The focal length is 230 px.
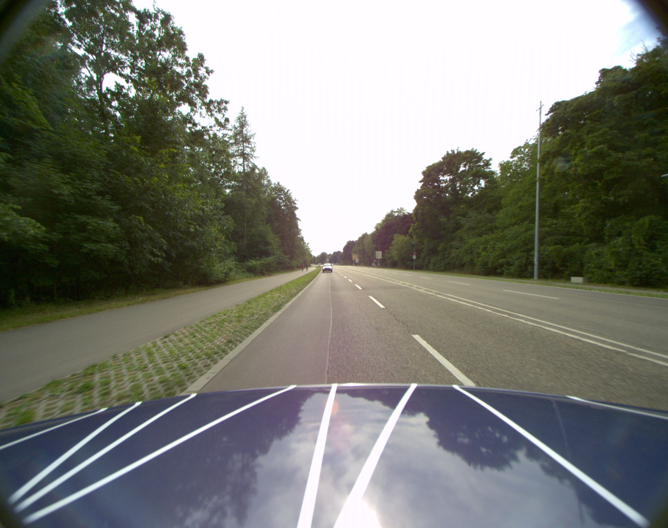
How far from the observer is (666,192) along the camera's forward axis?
14251mm

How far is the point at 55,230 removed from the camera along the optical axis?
25.1ft

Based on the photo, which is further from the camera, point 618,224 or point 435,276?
point 435,276

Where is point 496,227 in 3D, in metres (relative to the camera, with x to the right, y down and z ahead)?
(19.98, -4.89, 29.06)

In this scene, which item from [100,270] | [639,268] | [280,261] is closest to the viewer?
[100,270]

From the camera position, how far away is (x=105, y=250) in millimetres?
8246

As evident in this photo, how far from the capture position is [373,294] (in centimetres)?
1149

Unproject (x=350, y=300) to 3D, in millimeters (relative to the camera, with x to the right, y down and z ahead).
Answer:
(636, 1421, 9953)

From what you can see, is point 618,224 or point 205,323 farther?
point 618,224

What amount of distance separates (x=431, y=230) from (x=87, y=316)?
40.9 metres

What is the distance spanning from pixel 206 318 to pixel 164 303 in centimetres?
409

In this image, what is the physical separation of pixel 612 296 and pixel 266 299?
45.7 feet

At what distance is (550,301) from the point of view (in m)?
8.53

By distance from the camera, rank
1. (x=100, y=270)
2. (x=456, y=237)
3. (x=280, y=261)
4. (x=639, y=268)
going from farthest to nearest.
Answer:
(x=280, y=261), (x=456, y=237), (x=639, y=268), (x=100, y=270)

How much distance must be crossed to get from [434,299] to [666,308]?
6.29m

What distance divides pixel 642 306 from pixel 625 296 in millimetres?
2352

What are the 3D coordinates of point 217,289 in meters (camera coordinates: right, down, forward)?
(-7.51, 1.47, 14.98)

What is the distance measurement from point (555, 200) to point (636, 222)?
9.59 m

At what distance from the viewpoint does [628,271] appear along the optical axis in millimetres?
12686

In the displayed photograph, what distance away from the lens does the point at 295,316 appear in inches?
299

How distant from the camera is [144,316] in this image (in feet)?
25.3

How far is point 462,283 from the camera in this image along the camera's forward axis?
1527 centimetres

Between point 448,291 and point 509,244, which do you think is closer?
point 448,291
